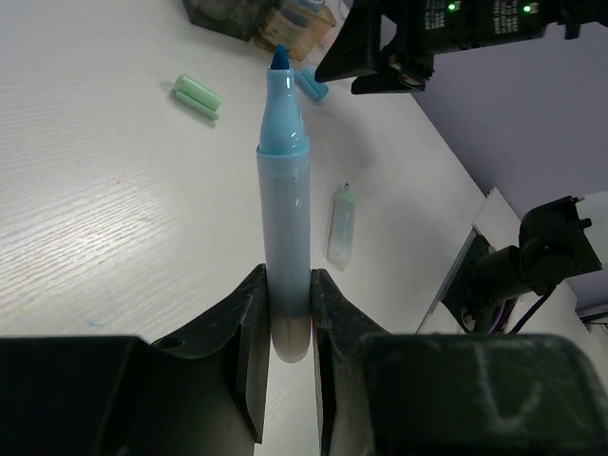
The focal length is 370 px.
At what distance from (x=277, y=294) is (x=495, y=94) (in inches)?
27.31

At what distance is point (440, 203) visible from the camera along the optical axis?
0.552m

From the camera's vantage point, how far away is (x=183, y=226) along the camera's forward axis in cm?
27.3

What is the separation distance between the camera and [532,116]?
0.636 m

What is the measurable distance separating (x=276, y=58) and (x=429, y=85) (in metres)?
0.696

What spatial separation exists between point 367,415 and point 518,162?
2.510ft

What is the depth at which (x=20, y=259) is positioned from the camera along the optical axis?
0.202 metres

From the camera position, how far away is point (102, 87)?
28.2 cm

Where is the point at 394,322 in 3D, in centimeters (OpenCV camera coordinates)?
(8.8, 8.9, 36.9)

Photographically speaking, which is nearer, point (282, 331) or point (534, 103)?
point (282, 331)

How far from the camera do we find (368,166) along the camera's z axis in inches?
18.54

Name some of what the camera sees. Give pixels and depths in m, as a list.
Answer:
- uncapped light blue marker (284, 199): 0.104 m

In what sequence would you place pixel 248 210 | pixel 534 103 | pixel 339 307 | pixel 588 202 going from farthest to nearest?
1. pixel 534 103
2. pixel 588 202
3. pixel 248 210
4. pixel 339 307

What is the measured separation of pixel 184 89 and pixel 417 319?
31.8cm

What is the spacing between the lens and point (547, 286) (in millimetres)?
421

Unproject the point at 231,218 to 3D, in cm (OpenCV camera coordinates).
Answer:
(-6.1, -1.2, 30.3)

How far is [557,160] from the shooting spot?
643 millimetres

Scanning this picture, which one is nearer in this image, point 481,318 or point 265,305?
point 265,305
